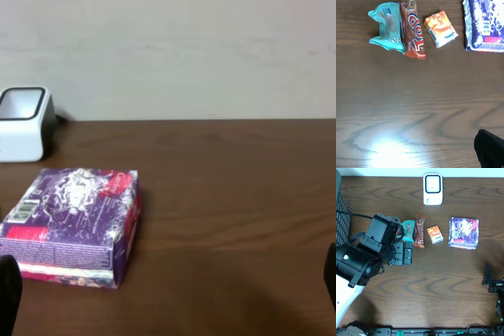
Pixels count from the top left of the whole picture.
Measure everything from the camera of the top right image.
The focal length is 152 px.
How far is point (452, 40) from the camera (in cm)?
38.1
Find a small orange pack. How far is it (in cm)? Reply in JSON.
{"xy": [441, 28], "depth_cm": 34.6}
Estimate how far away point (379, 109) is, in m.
0.35
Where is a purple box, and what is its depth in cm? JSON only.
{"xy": [493, 23], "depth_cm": 33.2}
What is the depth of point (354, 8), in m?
0.36
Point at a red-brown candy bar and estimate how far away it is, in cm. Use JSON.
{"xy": [412, 30], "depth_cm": 33.7}
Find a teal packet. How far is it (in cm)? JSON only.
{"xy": [386, 27], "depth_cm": 32.8}
